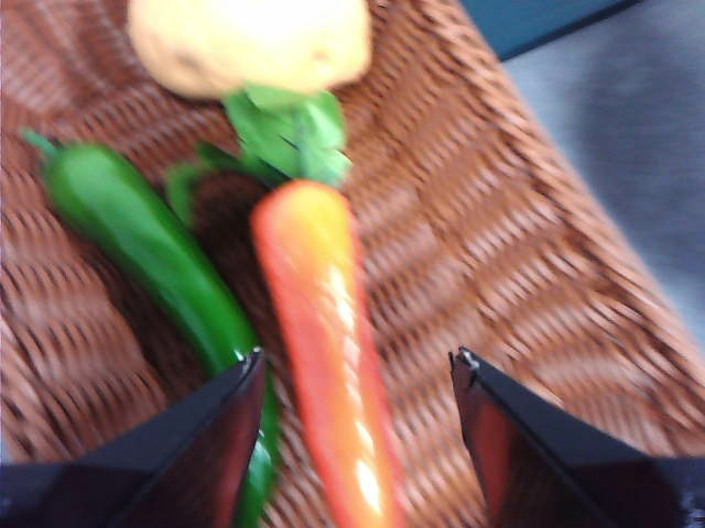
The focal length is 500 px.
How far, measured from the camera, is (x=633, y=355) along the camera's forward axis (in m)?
0.177

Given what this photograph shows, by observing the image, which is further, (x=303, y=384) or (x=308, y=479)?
(x=308, y=479)

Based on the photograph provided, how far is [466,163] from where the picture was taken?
0.207 meters

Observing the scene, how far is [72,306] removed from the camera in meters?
0.172

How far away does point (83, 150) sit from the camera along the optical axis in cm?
19.0

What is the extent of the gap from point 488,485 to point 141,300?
16.0 centimetres

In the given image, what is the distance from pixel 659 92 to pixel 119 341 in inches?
11.66

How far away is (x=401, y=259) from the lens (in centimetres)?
22.2

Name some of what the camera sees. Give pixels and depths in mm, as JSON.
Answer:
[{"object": "wicker basket", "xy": [496, 298], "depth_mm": 212}, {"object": "carrot", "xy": [325, 342], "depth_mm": 175}, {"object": "green pepper", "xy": [144, 253], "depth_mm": 179}]

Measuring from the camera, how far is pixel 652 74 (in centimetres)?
28.1

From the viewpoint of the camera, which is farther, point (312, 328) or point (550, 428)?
point (312, 328)

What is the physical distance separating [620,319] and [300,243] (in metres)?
0.116

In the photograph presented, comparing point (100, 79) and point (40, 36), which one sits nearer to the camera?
point (40, 36)

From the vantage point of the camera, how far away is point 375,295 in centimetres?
21.6

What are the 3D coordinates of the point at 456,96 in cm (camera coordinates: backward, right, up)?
(-20.2, 3.9, 6.8)

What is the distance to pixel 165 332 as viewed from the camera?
0.654ft

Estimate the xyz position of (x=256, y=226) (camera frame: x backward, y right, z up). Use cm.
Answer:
(-18.6, -3.9, 1.4)

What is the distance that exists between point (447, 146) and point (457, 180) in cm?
1.5
